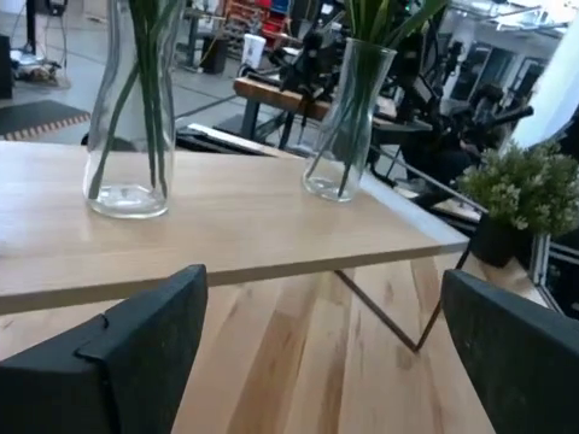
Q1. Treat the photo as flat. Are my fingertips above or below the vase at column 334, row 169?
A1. below

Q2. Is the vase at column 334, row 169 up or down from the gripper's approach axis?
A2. down

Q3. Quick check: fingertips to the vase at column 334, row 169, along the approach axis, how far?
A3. approximately 27.9 centimetres

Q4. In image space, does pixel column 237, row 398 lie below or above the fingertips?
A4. below

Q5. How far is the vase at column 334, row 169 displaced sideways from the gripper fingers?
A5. right by 2.7 centimetres

